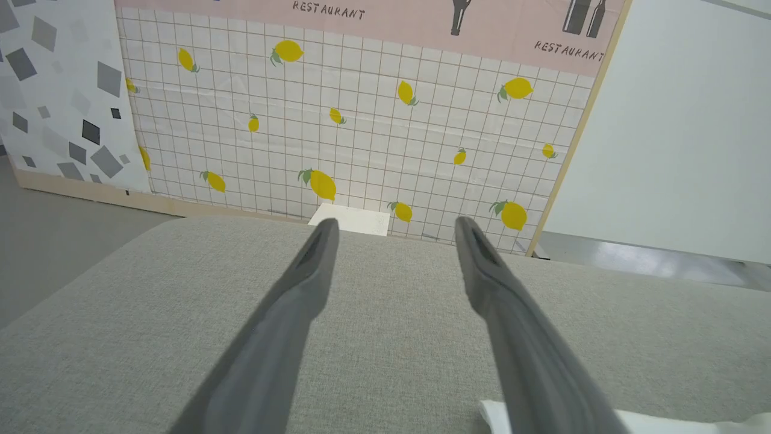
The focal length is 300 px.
distance camera to the wooden strip @ x=622, y=18: 648 millimeters.
the lemon-print sheet @ x=314, y=116 → the wooden strip @ x=622, y=18 length: 770 millimeters.
the lemon-print sheet @ x=314, y=116 width across: 453 millimeters.
the lemon-print sheet @ x=314, y=116 tip-to-tip length: 1211 millimeters.
range to the lemon-print sheet @ x=314, y=116: 803 millimeters.
range to the pink sign: 677 millimeters.
